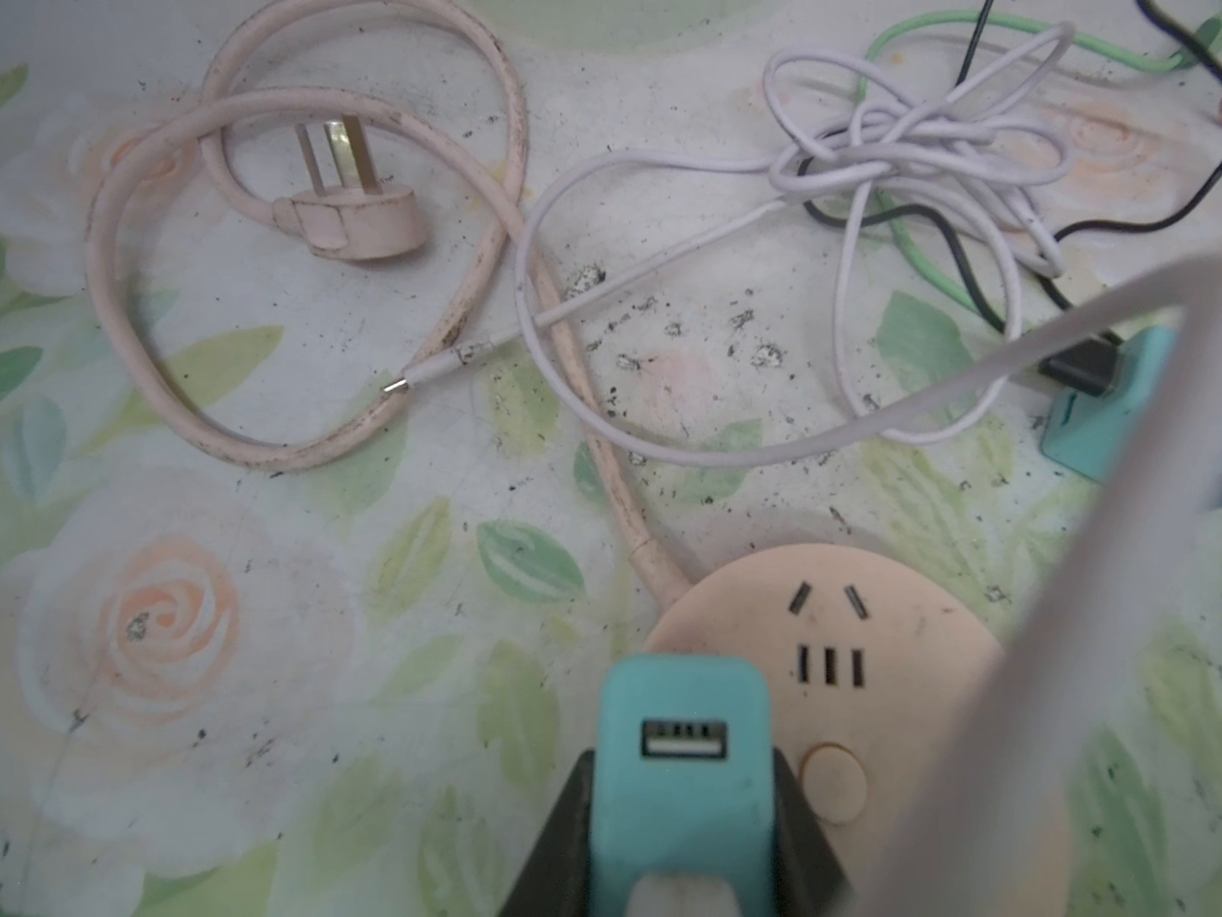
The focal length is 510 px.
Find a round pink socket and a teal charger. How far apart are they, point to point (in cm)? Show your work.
Round pink socket: pixel (874, 634), depth ≈ 12.2 cm
Teal charger: pixel (685, 737), depth ≈ 7.4 cm
Offset in the image plane ≈ 4.5 cm
Depth offset = 12.2 − 7.4 = 4.8 cm
Straight-line distance = √(offset in the image plane² + depth offset²) = √(4.5² + 4.8²) = 6.6 cm
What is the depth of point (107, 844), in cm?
13.3
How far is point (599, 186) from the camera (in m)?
0.20
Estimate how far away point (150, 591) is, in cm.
15.2
